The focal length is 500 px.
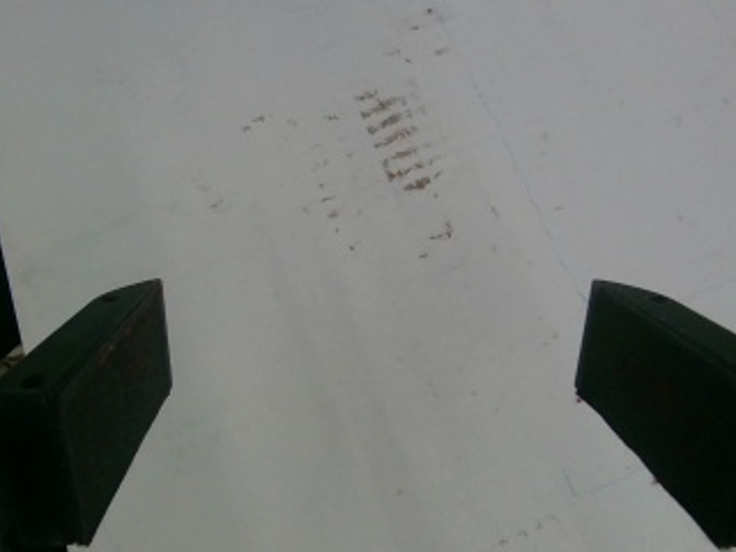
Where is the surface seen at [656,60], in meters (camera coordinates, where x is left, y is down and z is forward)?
(-0.189, -0.142, 0.344)

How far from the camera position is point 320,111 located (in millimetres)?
308

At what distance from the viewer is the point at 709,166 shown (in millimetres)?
329

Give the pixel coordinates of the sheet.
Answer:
(323, 380)

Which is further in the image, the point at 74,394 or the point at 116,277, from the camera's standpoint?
the point at 116,277

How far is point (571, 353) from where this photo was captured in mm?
289

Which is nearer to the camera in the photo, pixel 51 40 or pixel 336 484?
pixel 336 484

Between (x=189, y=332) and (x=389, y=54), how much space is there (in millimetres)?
214

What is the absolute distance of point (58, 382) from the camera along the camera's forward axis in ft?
0.194

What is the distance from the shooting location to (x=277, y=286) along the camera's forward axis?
278mm

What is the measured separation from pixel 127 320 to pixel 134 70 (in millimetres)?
282

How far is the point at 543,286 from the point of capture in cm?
29.7

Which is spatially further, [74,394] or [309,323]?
[309,323]

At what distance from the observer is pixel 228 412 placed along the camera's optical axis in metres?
0.259

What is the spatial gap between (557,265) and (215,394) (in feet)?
0.681

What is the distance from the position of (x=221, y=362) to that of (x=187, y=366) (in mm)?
19

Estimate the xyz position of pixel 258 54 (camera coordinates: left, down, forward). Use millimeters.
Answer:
(70, -141, 312)

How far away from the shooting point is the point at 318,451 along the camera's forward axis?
10.24 inches
